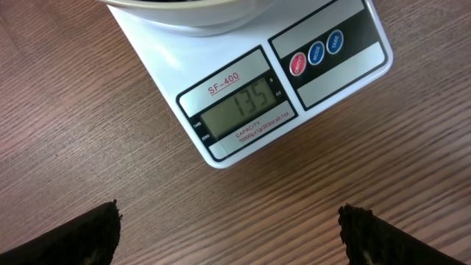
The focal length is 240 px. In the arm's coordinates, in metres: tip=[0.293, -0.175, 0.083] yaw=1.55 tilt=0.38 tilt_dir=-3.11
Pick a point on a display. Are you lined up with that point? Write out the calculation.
Display: at (252, 100)
Where the gripper would land: (237, 167)
Gap right in the picture ≈ 0.010 m
Gap up in the picture ≈ 0.050 m
Picture right, in the arm's axes = (cos(yaw), sin(yaw)) = (cos(1.55), sin(1.55)) = (0.021, 1.000)
Picture up, in the arm's axes = (-sin(yaw), cos(yaw)) = (-1.000, 0.021)
Move = gap right · picture right + gap up · picture up = 0.010 · (0.021, 1.000) + 0.050 · (-1.000, 0.021) = (-0.050, 0.011) m
New position = tip + move = (0.293, -0.175) + (-0.050, 0.011) = (0.243, -0.164) m
Length of the move = √((-0.050)² + 0.011²) = 0.051 m
Lined up (within 0.02 m)? 0.051 ≥ 0.02, so no
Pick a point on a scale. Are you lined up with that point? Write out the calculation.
Scale: at (249, 79)
Where the gripper would land: (237, 167)
Gap right in the picture ≈ 0.007 m
Gap up in the picture ≈ 0.064 m
Picture right, in the arm's axes = (cos(yaw), sin(yaw)) = (cos(1.55), sin(1.55)) = (0.021, 1.000)
Picture up, in the arm's axes = (-sin(yaw), cos(yaw)) = (-1.000, 0.021)
Move = gap right · picture right + gap up · picture up = 0.007 · (0.021, 1.000) + 0.064 · (-1.000, 0.021) = (-0.064, 0.008) m
New position = tip + move = (0.293, -0.175) + (-0.064, 0.008) = (0.229, -0.167) m
Length of the move = √((-0.064)² + 0.008²) = 0.064 m
Lined up (within 0.02 m)? 0.064 ≥ 0.02, so no
